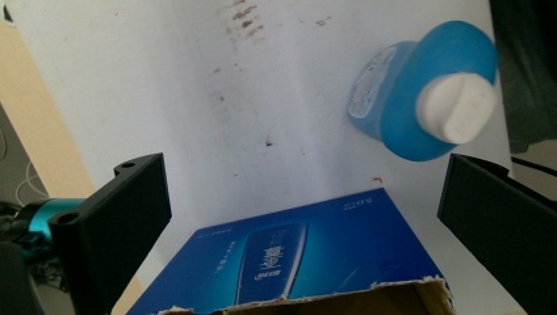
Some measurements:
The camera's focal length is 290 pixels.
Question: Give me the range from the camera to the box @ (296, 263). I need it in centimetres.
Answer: 24.1 cm

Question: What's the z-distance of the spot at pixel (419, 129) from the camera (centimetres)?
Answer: 15.3 cm

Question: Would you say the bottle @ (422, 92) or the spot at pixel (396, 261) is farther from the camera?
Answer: The spot at pixel (396, 261)

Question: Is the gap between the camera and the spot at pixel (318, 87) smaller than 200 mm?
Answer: No

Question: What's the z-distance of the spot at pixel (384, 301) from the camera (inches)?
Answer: 12.3 in

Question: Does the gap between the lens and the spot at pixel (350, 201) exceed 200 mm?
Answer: Yes

